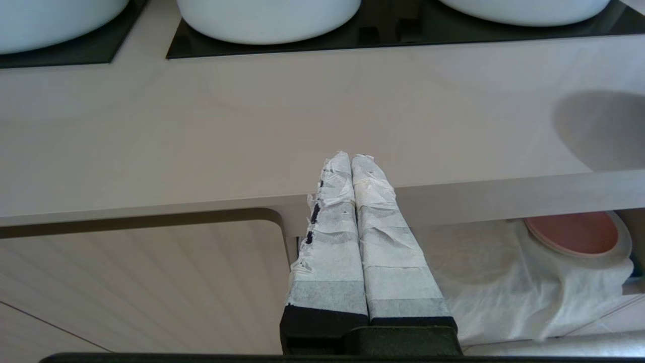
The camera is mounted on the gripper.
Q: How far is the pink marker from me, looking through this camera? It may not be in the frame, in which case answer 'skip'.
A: skip
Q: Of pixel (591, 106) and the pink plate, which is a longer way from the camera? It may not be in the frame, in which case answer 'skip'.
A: The pink plate is the farther one.
